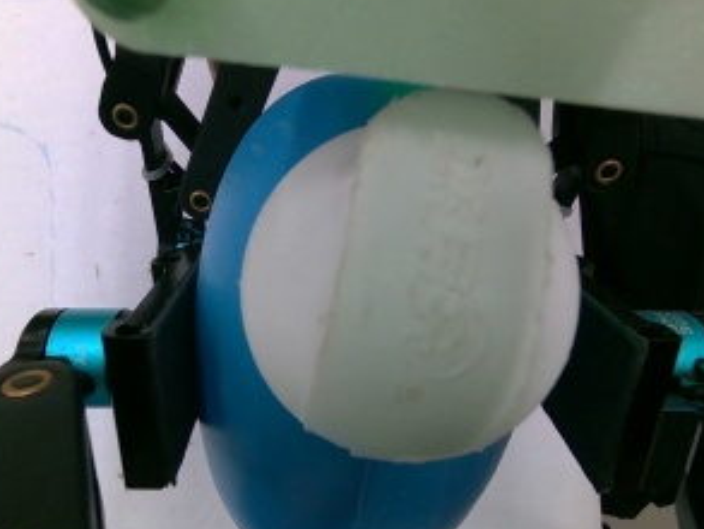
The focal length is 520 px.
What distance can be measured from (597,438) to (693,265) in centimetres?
37.9

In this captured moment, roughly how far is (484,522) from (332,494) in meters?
0.247

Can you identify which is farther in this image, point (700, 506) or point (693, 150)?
point (693, 150)

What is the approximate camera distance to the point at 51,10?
291 millimetres

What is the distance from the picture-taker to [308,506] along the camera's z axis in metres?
0.084

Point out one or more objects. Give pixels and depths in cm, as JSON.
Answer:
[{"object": "blue plastic bottle", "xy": [291, 462], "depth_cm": 8.2}]

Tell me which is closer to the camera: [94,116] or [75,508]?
[75,508]

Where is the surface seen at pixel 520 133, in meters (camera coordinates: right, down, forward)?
(0.019, -0.015, 0.062)

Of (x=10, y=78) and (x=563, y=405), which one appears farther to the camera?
(x=10, y=78)

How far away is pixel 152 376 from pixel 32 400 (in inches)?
0.63

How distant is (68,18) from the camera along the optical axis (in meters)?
0.292

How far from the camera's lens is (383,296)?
2.36 inches

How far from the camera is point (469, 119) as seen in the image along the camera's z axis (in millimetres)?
61

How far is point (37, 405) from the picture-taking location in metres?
0.064

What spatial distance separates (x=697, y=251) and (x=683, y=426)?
1.247 ft

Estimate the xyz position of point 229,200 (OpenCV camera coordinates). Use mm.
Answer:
(-20, -10, 85)

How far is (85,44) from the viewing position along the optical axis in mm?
292

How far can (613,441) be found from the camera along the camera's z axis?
84 mm
